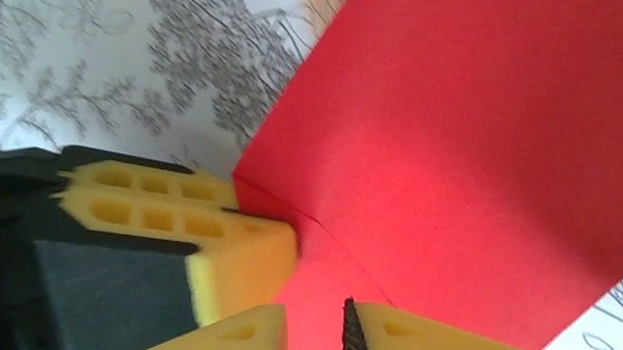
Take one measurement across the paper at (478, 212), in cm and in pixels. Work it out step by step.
Actual size ≈ 9.6 cm
Opposite edges: (299, 68), (592, 304)
Apparent size = √((592 - 299)² + (304 - 68)²) = 376 px
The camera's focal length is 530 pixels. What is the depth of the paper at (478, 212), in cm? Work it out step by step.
Distance from the camera = focal length · actual size / apparent size = 530 · 9.6 / 376 = 13.5 cm
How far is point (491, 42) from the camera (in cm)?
12.1
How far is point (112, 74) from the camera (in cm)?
21.1
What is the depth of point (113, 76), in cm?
21.1
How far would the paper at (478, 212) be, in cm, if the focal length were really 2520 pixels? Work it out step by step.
Distance from the camera = focal length · actual size / apparent size = 2520 · 9.6 / 376 = 64.3 cm
